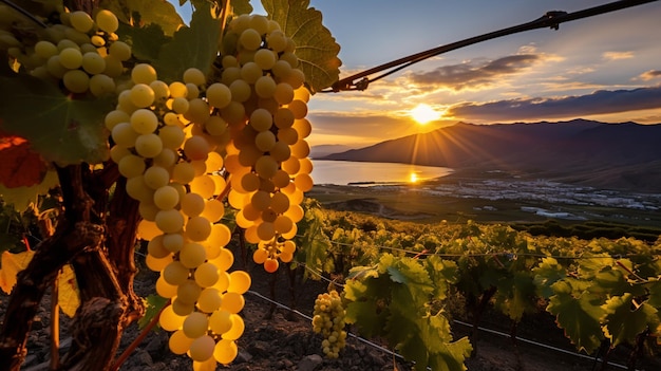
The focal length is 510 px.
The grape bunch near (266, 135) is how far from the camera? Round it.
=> 44 centimeters
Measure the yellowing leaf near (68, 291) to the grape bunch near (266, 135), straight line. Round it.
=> 38 centimeters
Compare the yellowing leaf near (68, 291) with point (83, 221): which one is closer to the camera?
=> point (83, 221)
